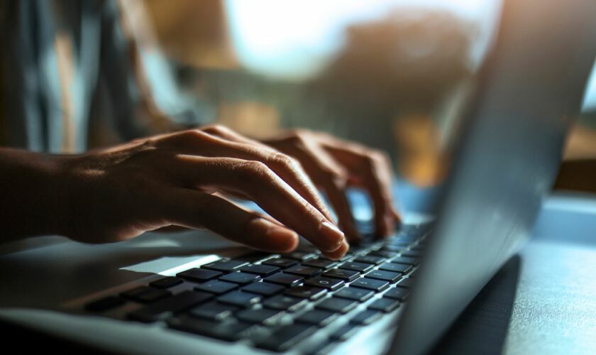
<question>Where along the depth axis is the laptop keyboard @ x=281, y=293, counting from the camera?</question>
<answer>13.0 inches.</answer>
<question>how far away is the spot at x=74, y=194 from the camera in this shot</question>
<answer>15.9 inches.</answer>
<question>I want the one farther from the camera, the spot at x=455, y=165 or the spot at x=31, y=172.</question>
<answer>The spot at x=31, y=172.</answer>
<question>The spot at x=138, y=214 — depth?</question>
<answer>15.4 inches.</answer>
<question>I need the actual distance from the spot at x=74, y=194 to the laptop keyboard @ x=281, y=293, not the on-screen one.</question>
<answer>5.9 inches.</answer>
